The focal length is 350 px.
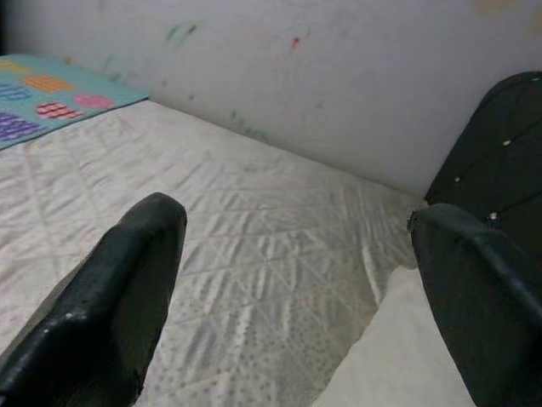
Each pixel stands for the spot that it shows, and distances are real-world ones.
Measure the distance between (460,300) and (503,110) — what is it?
119.8cm

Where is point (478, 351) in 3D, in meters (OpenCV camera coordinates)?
(0.043, 0.031, 0.073)

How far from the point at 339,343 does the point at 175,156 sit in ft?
2.203

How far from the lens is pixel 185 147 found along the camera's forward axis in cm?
107.2

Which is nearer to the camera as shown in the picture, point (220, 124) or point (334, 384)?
point (334, 384)

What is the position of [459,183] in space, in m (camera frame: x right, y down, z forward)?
(0.617, -0.066, 1.138)

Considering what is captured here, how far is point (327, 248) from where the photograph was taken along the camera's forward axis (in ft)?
2.799

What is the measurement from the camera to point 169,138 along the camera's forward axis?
3.597 ft

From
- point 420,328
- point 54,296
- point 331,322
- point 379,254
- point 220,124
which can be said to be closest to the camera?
point 54,296

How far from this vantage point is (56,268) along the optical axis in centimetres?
55.1

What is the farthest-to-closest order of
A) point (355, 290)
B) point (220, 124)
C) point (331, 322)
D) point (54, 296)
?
point (220, 124) > point (355, 290) > point (331, 322) > point (54, 296)

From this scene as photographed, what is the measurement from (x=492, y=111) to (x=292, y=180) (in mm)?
660

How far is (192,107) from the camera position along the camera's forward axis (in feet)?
4.432

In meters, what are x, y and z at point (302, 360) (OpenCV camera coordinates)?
(0.050, 0.249, 0.554)

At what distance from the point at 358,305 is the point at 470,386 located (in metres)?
0.673

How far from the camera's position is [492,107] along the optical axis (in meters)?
1.095

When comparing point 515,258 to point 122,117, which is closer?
point 515,258

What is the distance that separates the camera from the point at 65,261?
0.566 m

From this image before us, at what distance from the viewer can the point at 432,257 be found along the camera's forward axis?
0.091 metres

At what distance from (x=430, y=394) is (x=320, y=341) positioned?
22.4cm

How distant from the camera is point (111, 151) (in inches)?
35.86

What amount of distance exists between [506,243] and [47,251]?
2.153ft

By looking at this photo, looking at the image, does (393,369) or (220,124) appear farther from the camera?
(220,124)
